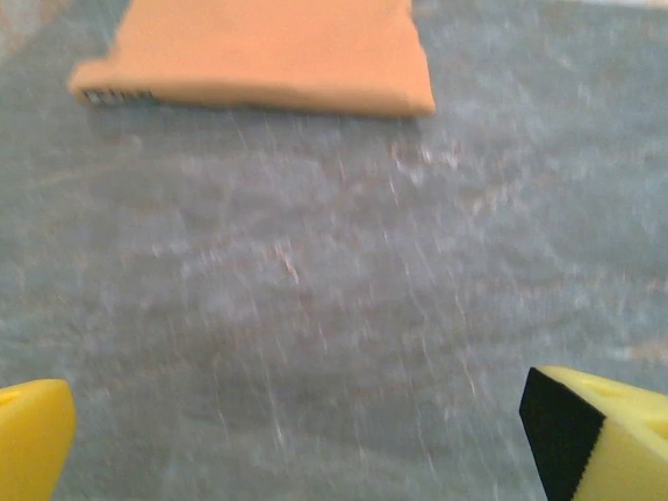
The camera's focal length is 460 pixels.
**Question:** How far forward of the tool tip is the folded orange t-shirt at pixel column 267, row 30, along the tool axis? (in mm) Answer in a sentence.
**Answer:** For the fingertips to be even with the folded orange t-shirt at pixel column 267, row 30, the arm must advance 234 millimetres.

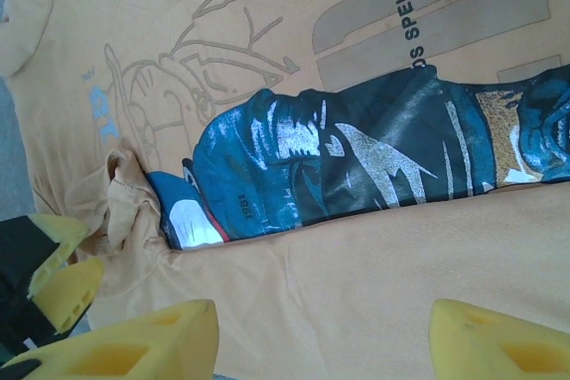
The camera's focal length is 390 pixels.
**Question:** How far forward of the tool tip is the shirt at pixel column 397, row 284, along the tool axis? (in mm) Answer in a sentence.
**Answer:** For the fingertips to be even with the shirt at pixel column 397, row 284, the arm must advance 82 millimetres.

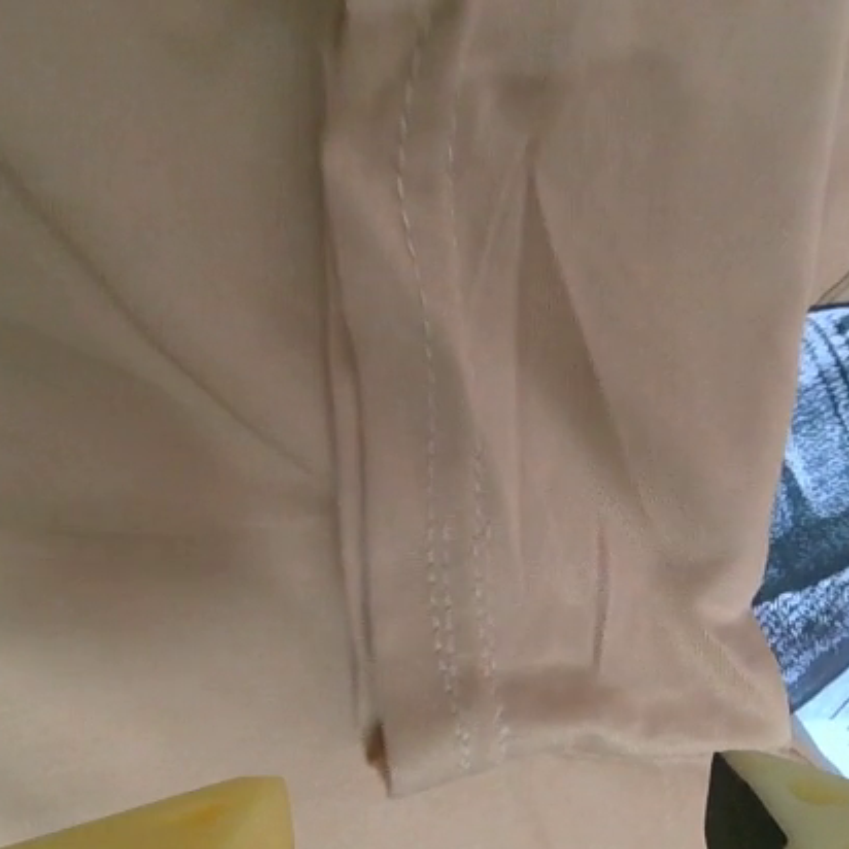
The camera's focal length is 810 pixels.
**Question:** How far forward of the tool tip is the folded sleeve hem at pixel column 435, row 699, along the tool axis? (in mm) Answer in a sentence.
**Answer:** For the fingertips to be even with the folded sleeve hem at pixel column 435, row 699, the arm must advance 41 millimetres.

